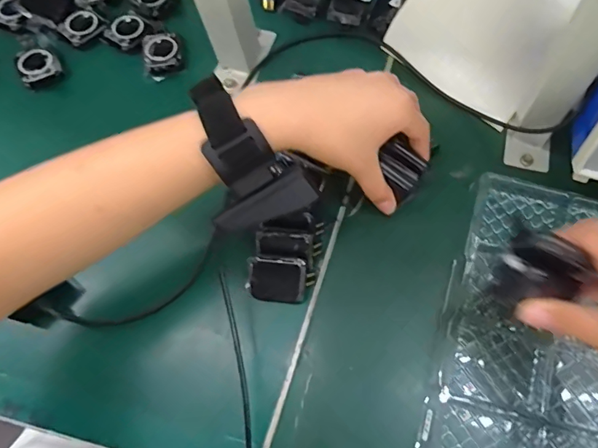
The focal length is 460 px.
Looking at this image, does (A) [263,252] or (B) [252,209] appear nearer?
(B) [252,209]

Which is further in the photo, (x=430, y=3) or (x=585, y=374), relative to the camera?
(x=430, y=3)

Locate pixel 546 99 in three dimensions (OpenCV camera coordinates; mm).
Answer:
(192, -97, 323)

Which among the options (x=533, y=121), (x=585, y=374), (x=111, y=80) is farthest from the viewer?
(x=111, y=80)

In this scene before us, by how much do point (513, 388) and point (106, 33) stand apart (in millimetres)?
478

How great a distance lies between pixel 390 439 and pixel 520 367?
109mm

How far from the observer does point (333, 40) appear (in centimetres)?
44.5

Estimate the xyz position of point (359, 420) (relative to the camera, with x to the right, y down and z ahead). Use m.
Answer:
(0.045, 0.140, 0.330)

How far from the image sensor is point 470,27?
15.95 inches

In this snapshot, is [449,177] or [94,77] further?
[94,77]

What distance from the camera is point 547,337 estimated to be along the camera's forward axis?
1.065 ft

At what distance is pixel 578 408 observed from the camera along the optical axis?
31.1 cm

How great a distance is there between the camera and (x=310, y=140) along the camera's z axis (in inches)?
11.65

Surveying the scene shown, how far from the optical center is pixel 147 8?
1.565ft

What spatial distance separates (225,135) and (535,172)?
27.3 cm

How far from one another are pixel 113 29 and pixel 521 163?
40.5cm

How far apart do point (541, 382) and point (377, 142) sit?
215 millimetres

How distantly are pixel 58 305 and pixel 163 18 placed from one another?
11.04 inches

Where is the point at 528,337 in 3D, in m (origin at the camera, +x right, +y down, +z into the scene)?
(0.177, 0.088, 0.329)

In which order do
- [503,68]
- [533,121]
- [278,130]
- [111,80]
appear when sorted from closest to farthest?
[278,130]
[533,121]
[503,68]
[111,80]

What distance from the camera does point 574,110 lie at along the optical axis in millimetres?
328

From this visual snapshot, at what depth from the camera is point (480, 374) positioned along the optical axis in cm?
32.6

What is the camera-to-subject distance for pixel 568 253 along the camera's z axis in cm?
23.3
